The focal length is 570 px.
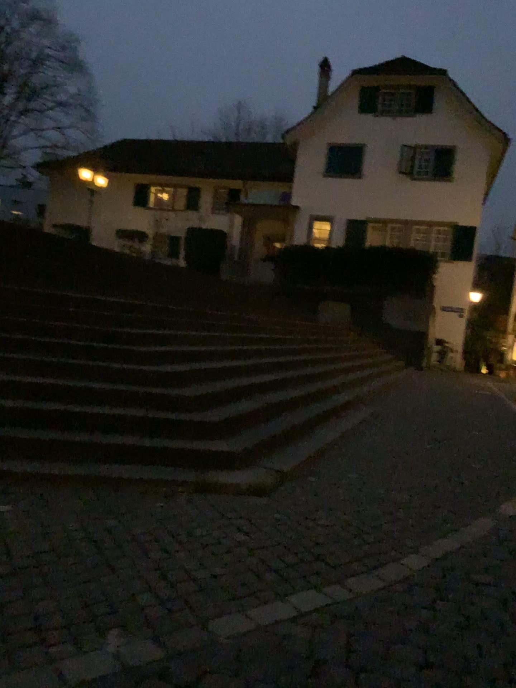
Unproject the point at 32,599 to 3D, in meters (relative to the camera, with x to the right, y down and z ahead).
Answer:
(-0.96, 1.13, 2.45)

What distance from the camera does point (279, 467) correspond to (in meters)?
4.52

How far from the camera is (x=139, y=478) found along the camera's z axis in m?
3.99

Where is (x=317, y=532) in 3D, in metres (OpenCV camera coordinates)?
(0.37, 1.21, 3.55)

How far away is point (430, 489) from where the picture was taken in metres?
4.64

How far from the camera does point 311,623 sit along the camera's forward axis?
2.53 m

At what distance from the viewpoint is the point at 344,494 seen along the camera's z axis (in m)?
4.29

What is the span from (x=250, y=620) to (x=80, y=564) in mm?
889

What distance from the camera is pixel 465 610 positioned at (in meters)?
2.76

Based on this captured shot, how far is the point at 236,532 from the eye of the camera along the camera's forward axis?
133 inches

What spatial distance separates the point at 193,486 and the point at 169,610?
4.94 ft

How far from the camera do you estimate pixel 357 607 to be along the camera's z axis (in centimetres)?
272

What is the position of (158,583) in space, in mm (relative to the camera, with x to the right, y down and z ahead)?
(-465, 1166, 2711)

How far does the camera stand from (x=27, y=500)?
3.50 metres

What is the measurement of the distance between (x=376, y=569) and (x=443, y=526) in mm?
954
